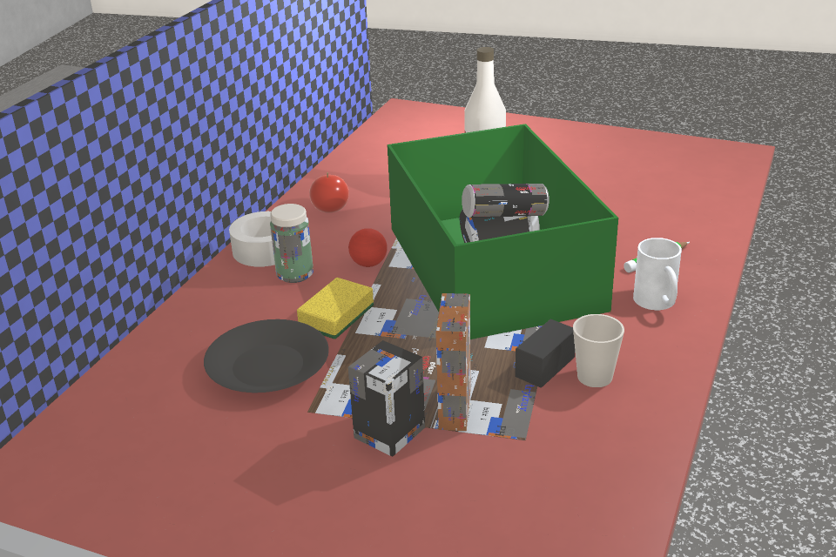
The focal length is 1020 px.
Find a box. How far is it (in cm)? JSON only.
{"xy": [387, 397], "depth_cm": 129.8}
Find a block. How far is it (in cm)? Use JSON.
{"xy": [544, 353], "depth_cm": 144.5}
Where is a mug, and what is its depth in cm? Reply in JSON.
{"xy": [657, 273], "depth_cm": 159.0}
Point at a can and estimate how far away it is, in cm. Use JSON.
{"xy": [505, 200], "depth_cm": 162.8}
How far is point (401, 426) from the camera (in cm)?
134.2
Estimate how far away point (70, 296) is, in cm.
155.8
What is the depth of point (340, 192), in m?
1.904
